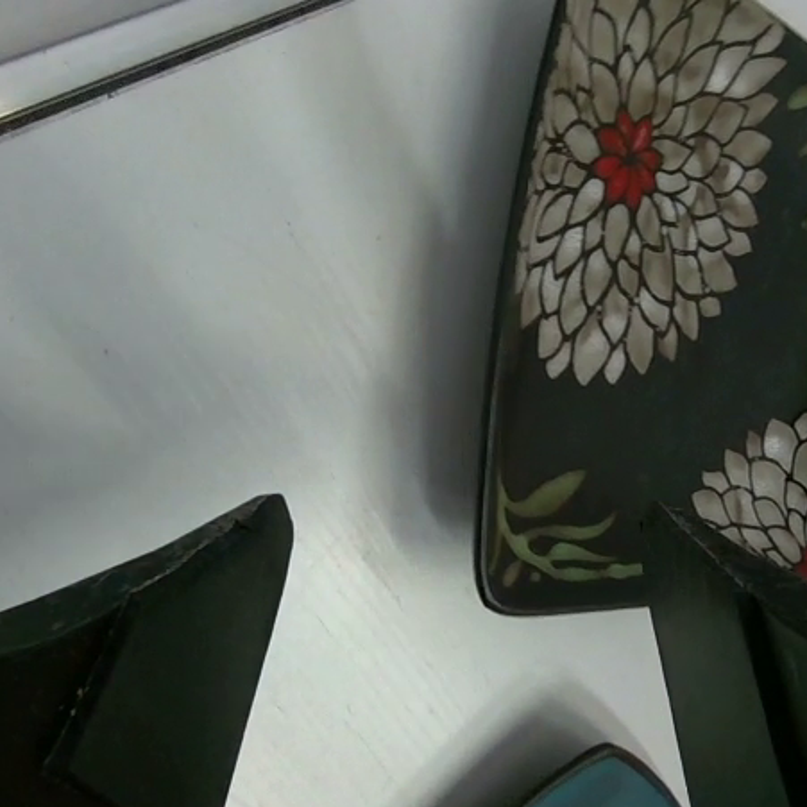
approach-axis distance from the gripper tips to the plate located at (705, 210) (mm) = 137
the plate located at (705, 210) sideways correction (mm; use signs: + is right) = 81
